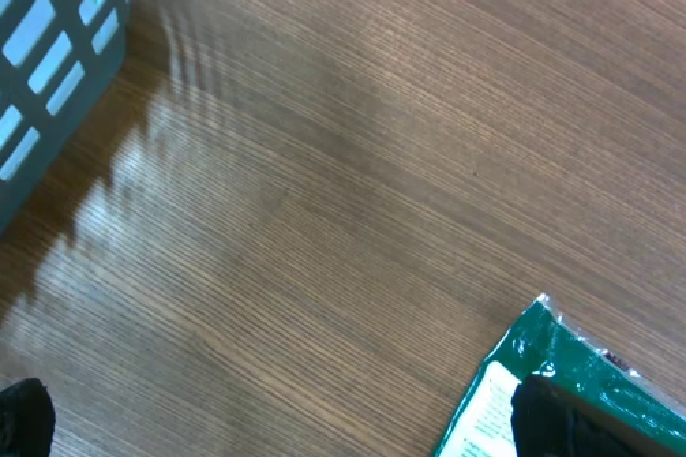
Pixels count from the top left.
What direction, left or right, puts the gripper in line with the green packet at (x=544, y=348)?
Right.
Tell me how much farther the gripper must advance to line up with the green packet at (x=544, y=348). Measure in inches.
~5.0 inches.
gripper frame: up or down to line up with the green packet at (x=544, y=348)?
Down.
